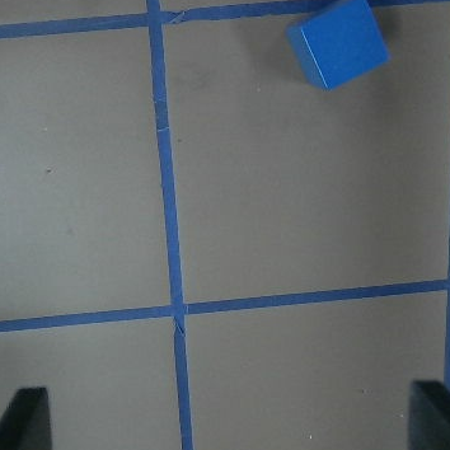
What is the distance that the fingertips are from the blue block (cm)? 30.4
